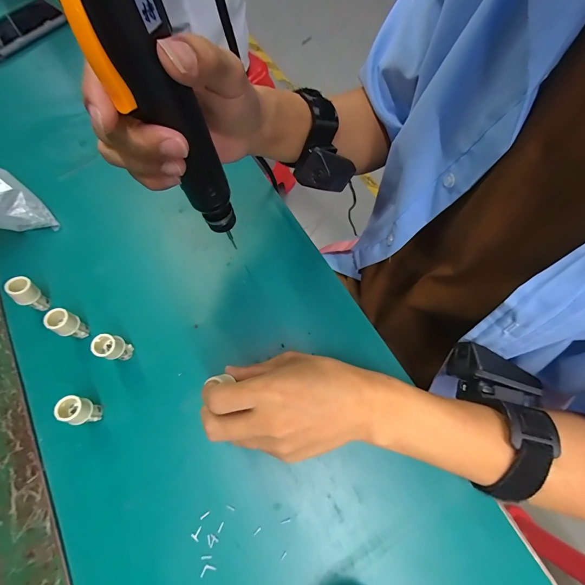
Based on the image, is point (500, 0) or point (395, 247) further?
point (395, 247)

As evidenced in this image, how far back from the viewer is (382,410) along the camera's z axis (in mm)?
222

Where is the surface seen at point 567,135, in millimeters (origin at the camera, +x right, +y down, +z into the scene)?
(149, -85, 175)

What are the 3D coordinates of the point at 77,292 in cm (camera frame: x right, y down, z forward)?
(-22.3, 0.0, 33.4)

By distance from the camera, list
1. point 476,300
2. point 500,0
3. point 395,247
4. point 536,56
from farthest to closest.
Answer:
point 395,247, point 476,300, point 500,0, point 536,56

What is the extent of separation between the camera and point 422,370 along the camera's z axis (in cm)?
37.5

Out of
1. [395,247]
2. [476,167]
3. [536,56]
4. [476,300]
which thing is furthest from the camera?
[395,247]

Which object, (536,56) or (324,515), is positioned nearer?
(536,56)

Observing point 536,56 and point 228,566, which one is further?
point 228,566

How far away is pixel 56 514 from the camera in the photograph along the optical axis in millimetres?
252

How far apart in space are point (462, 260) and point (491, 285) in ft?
0.105

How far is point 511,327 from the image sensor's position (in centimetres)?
21.9

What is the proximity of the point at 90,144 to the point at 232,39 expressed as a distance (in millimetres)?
284

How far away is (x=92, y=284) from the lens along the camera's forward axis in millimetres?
338

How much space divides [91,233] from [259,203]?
190 millimetres

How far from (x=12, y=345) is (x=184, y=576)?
253mm

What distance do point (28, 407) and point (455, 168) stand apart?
41.4cm

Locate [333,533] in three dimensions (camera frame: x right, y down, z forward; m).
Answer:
(0.032, 0.189, 0.251)

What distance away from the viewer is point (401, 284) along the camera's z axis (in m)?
0.368

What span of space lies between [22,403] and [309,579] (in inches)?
11.03

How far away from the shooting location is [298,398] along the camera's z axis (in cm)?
20.9

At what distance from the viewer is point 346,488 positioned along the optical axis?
260mm

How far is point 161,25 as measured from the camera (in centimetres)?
14.5
